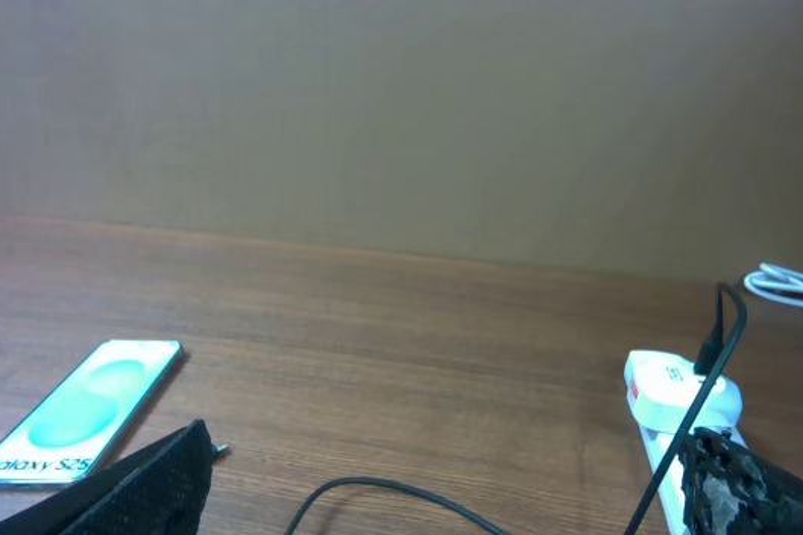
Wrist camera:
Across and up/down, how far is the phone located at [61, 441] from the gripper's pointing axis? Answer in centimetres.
You'd move 25.2 centimetres to the left and 15.9 centimetres down.
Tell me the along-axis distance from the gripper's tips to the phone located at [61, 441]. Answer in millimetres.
Something like 168 millimetres.
